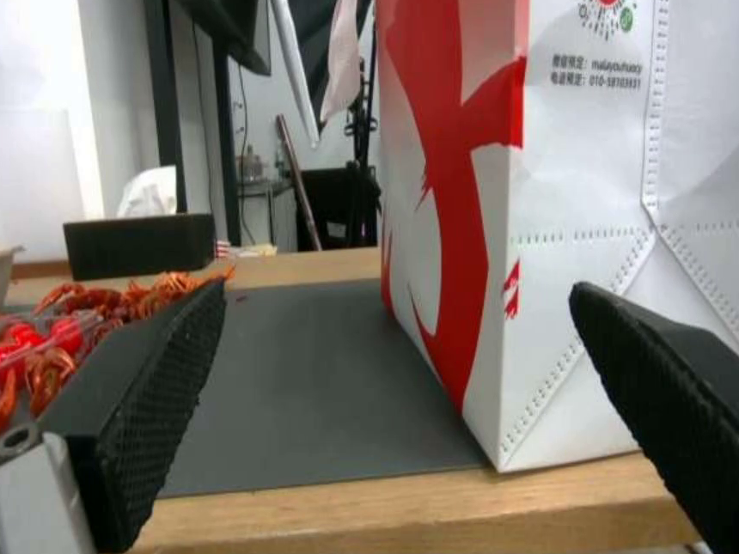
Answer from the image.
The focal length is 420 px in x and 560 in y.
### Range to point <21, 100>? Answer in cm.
76

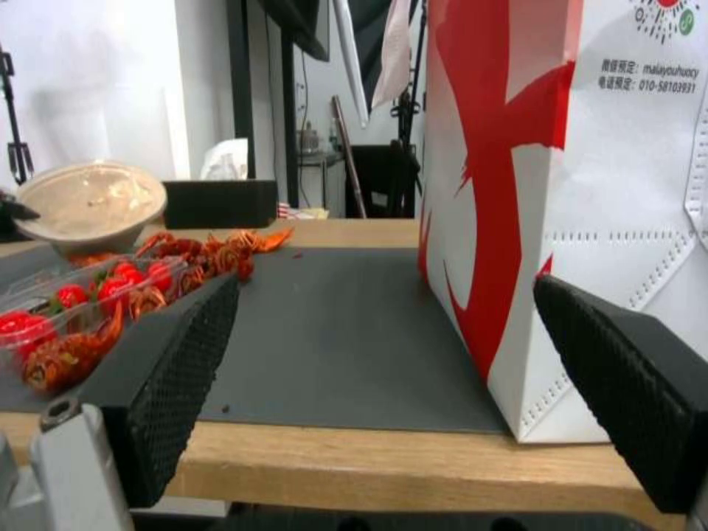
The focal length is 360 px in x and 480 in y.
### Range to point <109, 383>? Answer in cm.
7

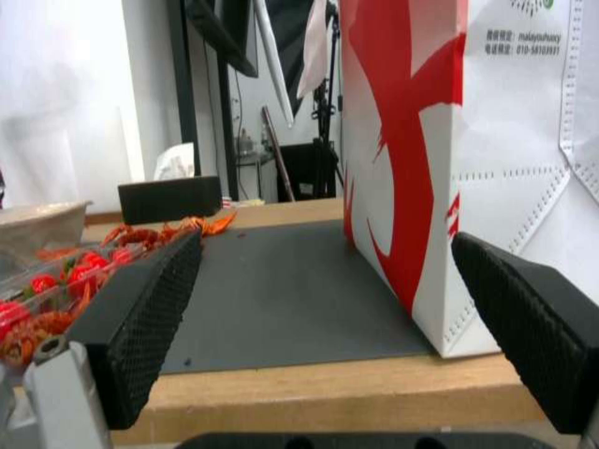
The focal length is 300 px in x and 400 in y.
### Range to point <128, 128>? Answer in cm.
81

